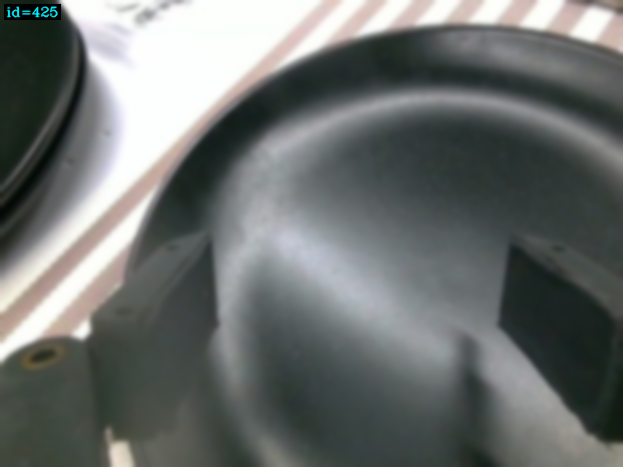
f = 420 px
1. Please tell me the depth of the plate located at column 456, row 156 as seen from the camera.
165 millimeters
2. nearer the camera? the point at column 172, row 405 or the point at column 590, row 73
the point at column 172, row 405
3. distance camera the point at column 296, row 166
174 millimeters
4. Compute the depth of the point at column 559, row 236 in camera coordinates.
143 millimeters
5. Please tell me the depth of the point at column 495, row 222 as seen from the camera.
150 millimeters
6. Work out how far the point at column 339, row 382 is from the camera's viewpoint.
135 millimeters
